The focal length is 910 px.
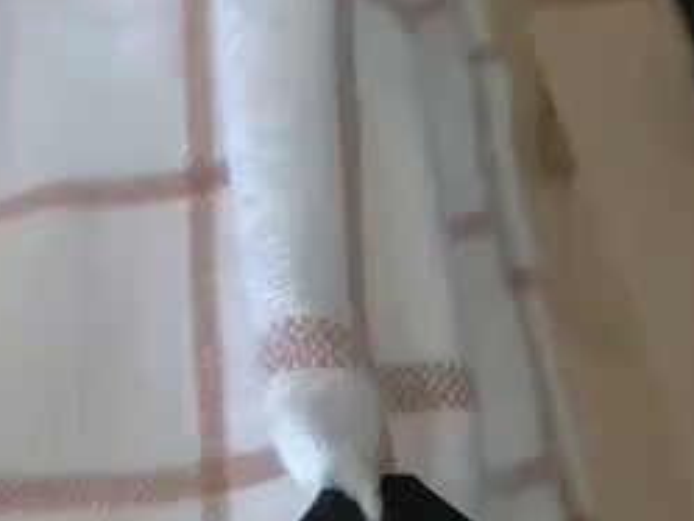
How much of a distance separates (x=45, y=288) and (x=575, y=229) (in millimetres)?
142

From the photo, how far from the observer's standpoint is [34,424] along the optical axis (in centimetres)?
16.7

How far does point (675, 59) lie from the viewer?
28.3cm

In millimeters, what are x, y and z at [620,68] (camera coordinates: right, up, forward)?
(79, 55, 276)

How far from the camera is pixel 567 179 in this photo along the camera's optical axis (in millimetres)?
256

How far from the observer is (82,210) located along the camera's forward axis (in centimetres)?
18.5

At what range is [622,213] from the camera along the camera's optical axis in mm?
257

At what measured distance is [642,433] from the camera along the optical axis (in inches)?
9.17

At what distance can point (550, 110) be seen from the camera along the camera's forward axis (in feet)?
0.862

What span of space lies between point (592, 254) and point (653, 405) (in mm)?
43

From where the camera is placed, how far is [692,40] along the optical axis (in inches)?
11.31

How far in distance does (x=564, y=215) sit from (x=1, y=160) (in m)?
0.145

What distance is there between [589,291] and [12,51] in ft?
0.507

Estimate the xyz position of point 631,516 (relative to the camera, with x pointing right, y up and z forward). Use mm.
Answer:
(71, -64, 223)

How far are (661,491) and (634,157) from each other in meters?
0.095

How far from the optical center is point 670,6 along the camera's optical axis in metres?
0.290

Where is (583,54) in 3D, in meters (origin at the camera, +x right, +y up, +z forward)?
(0.068, 0.059, 0.274)
